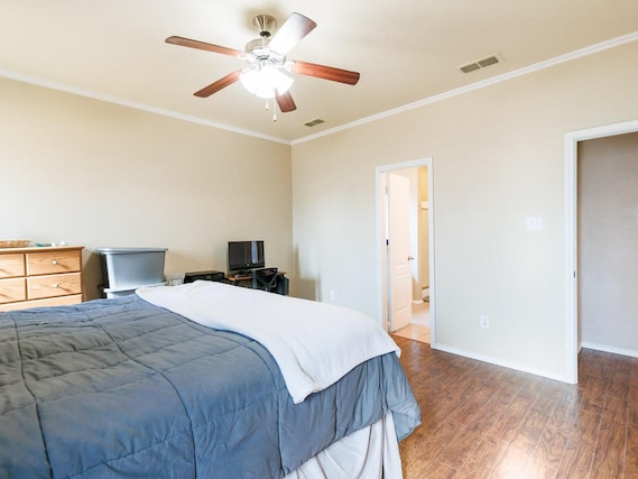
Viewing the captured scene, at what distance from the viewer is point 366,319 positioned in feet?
5.69

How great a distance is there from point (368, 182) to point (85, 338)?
3.39 metres

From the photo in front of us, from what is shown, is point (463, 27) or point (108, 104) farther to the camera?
point (108, 104)

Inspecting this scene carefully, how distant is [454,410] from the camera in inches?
93.6

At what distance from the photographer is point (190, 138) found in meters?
4.01

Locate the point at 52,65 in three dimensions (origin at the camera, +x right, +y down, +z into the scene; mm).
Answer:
(-2223, -1447, 2773)

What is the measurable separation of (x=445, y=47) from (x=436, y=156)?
1151 mm

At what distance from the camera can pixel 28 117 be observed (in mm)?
2974

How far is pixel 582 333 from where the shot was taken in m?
3.60

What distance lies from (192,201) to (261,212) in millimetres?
1027

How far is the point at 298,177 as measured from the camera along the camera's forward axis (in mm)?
5080

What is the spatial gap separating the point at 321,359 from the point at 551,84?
302 centimetres

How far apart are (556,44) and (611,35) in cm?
34

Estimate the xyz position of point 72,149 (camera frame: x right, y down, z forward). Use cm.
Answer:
(-237, -86, 320)

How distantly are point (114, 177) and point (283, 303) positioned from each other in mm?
2646

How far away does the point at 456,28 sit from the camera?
2.35 metres

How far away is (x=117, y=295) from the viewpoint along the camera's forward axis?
3045 mm

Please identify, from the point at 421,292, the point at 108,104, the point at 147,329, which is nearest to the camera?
the point at 147,329

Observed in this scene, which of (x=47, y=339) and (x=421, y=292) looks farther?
(x=421, y=292)

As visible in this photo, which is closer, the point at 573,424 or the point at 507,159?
the point at 573,424

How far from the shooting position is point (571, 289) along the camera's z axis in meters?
2.77

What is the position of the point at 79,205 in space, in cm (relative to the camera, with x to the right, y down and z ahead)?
(-233, -33, 323)

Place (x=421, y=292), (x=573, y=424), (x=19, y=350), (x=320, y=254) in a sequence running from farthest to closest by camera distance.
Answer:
(x=421, y=292)
(x=320, y=254)
(x=573, y=424)
(x=19, y=350)
